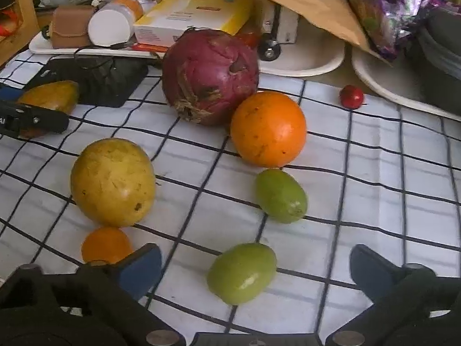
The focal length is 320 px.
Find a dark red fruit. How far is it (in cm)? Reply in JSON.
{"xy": [210, 75], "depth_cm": 20.6}
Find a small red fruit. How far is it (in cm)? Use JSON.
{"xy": [351, 96], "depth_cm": 26.5}
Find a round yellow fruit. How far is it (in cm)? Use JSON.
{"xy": [113, 182], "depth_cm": 16.5}
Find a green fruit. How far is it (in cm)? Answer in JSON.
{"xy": [242, 272], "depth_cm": 15.6}
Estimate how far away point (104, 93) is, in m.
0.276
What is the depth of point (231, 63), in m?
0.211
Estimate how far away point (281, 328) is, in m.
0.157
